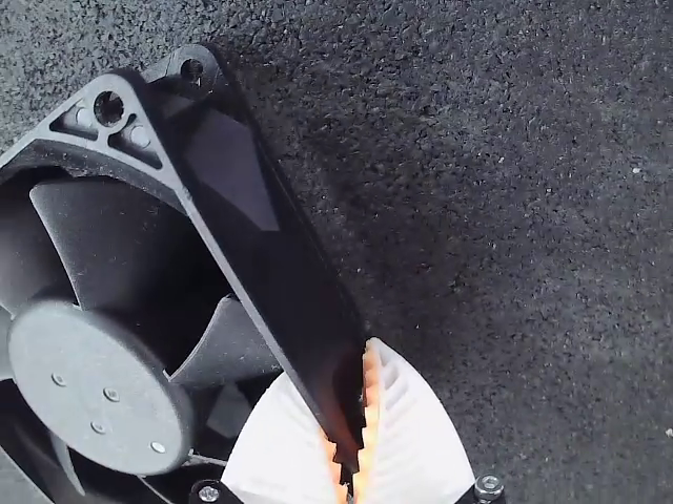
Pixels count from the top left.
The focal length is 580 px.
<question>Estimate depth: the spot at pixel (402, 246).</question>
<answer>114 millimeters</answer>
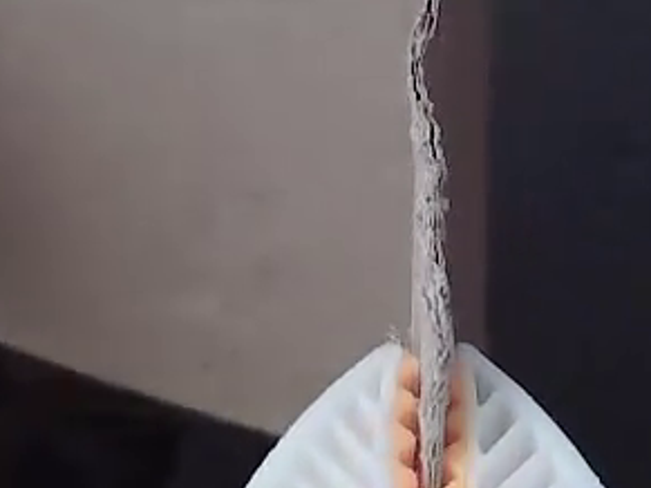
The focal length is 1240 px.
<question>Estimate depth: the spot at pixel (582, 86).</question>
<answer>304 millimeters</answer>
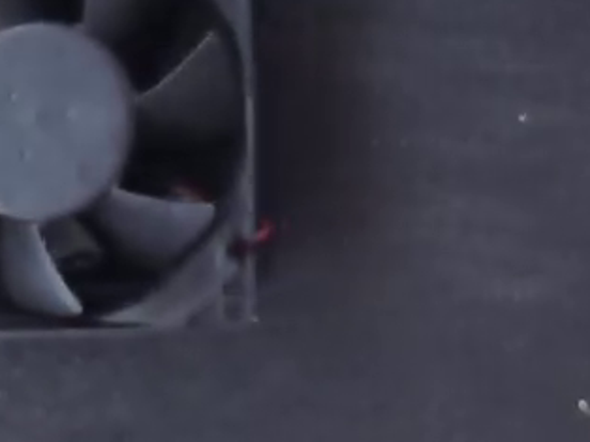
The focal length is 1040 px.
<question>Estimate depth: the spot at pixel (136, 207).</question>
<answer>220 millimeters</answer>
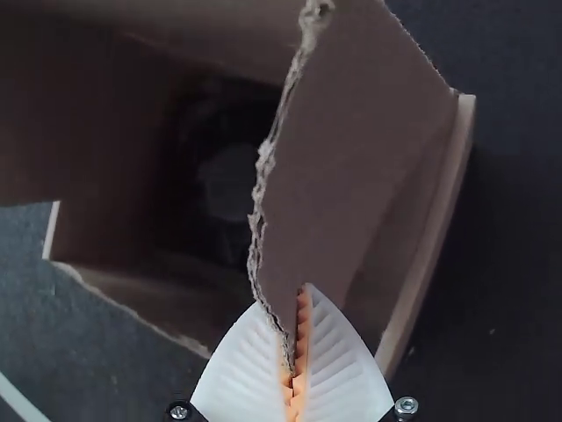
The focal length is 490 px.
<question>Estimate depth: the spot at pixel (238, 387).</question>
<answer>111 millimeters</answer>
